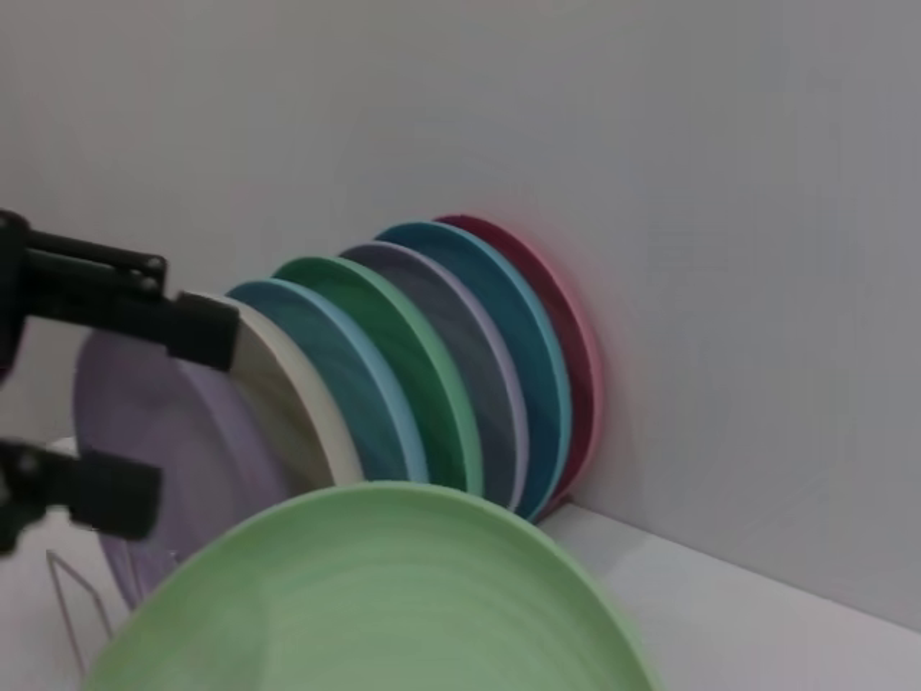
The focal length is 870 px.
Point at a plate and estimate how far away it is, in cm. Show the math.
Pixel: (446, 303)
Edge pixels: (390, 243), (524, 470)
Span in the image = √((524 - 390)² + (470 - 243)²) = 264 px
Physical span ≈ 14.1 cm
Distance from the camera = focal length · physical span / span in the image = 870 · 14.1 / 264 = 46.5 cm
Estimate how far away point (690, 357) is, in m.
0.465
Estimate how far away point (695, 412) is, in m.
0.475
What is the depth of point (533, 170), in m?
0.472
